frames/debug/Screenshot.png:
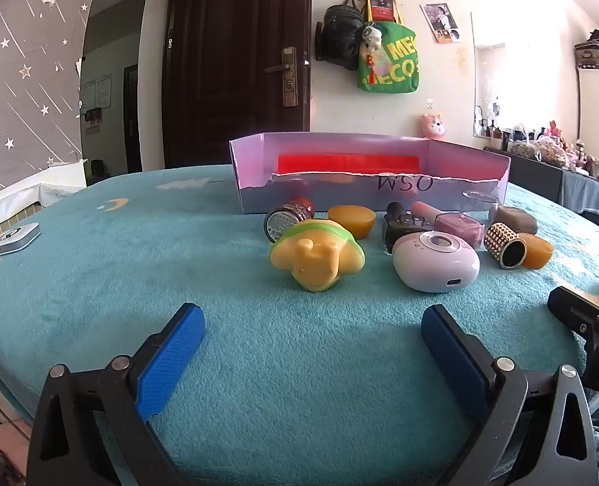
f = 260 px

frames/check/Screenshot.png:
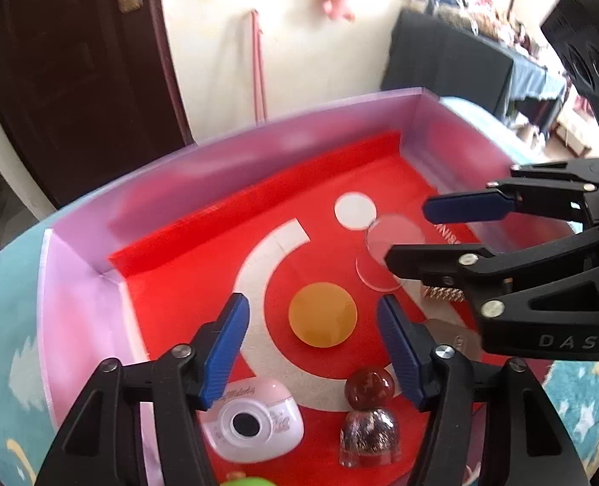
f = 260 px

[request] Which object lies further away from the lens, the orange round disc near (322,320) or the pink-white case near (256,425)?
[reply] the orange round disc
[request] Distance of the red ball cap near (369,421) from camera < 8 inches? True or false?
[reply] true
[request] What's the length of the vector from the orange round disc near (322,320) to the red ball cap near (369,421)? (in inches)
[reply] 2.3 inches
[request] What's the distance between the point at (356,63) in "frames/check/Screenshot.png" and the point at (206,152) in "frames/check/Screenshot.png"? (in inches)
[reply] 51.8 inches
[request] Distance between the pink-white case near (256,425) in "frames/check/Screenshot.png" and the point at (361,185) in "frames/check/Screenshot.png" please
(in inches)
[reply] 7.0 inches
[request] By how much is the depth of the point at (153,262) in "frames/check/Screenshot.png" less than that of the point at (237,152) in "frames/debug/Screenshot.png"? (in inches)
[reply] 2.8 inches
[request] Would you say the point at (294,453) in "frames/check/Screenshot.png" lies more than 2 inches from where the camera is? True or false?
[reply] true
